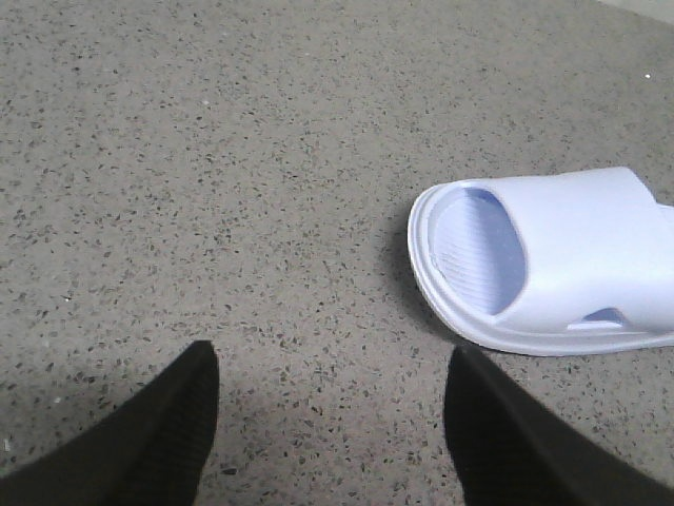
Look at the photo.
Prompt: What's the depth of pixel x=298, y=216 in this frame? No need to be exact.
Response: Around 11 in.

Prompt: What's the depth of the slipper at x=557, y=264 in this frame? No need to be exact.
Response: Around 9 in.

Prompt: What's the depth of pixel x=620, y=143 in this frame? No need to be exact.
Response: Around 15 in.

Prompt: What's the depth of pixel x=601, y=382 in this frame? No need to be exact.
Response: Around 11 in.

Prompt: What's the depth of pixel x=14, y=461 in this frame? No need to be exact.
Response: Around 7 in.

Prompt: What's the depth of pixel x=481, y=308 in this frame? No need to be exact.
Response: Around 9 in.

